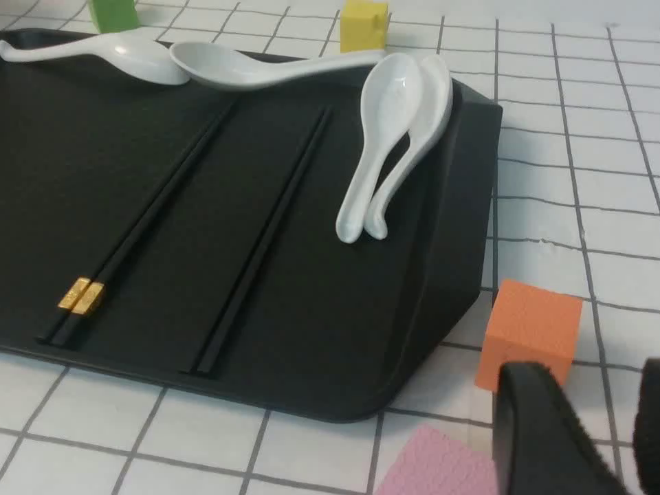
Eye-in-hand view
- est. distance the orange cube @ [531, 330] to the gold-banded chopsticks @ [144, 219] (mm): 228
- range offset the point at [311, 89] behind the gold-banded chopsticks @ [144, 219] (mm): 101
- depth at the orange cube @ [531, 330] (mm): 225
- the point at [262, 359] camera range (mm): 283
